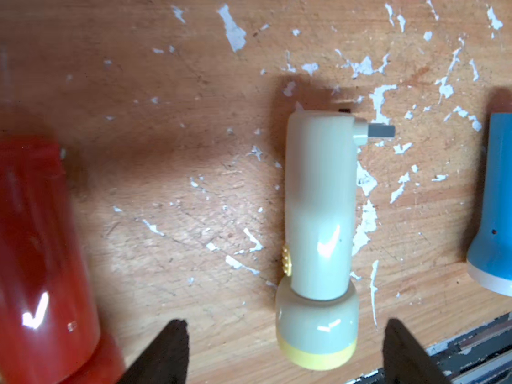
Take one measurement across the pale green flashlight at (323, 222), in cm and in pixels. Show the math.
Actual span ~ 12.2 cm
Edges: (299, 366), (343, 112)
Apparent span = sqrt((343 - 299)**2 + (366 - 112)**2) = 258 px
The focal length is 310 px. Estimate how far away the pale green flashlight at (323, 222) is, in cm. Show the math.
Depth = focal length * actual span / apparent span = 310 * 12.2 / 258 = 14.7 cm
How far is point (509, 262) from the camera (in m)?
0.206
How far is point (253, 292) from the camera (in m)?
0.182
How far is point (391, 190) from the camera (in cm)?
20.4
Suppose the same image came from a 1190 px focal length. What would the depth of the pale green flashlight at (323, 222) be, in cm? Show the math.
Depth = focal length * actual span / apparent span = 1190 * 12.2 / 258 = 56.3 cm
